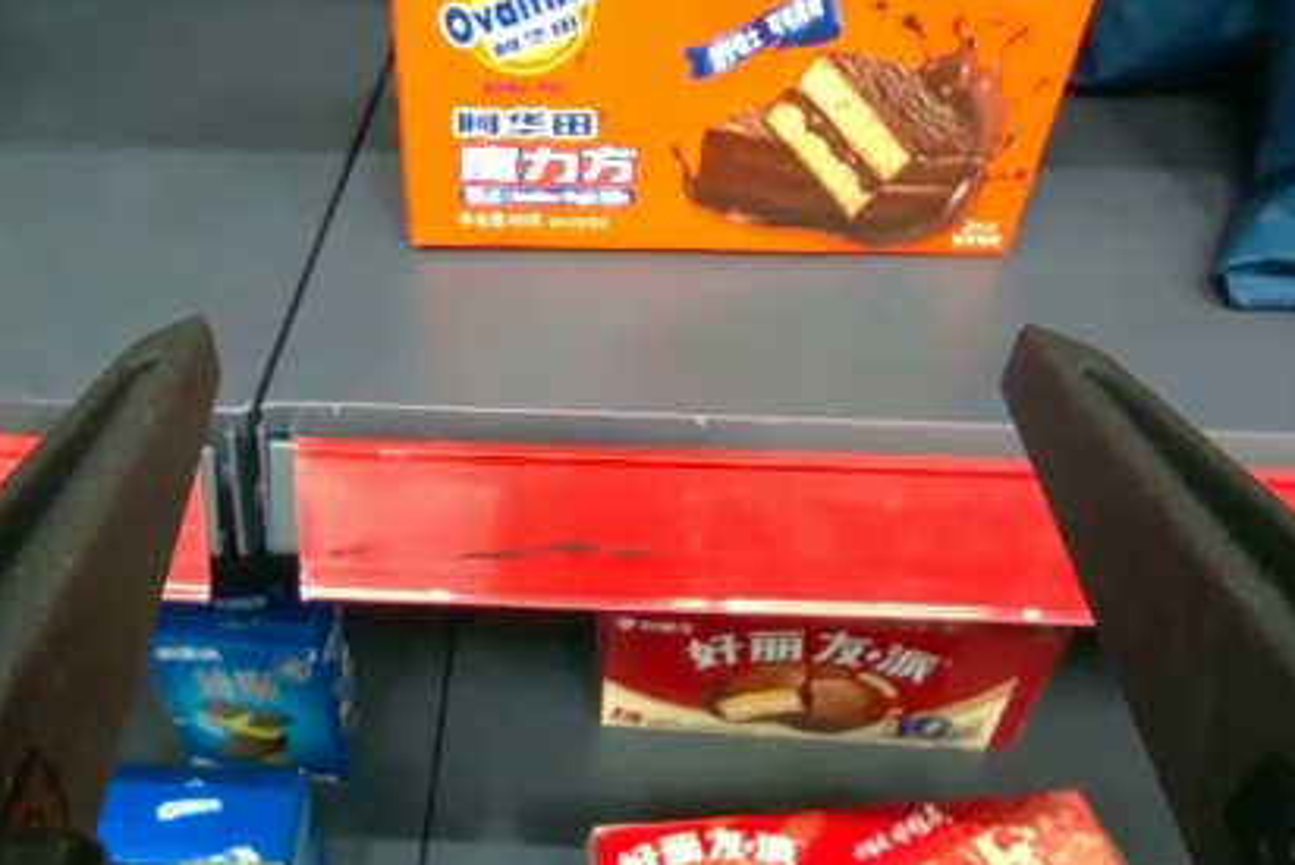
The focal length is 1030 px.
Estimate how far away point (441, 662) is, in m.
0.655
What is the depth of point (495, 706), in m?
0.636
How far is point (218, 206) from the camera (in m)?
0.323
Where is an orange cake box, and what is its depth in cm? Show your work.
Position in the image: (743, 39)
Opposite edges: (398, 44), (1074, 52)
Size in the image = √((1074 − 398)² + (52 − 44)²) = 676 px
Physical size ≈ 17.8 cm
Distance = focal length × physical size ÷ size in the image = 1030 × 17.8 ÷ 676 = 27.1 cm
